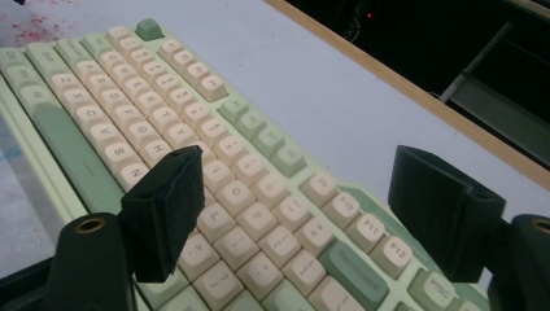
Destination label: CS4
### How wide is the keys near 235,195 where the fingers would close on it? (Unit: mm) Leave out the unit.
16

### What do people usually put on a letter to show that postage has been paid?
A postage stamp

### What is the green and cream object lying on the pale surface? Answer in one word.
Keyboard

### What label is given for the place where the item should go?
The item should go to the place labelled CS4.

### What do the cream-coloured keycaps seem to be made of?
Plastic

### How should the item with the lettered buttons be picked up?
By its edges, without pressing keys

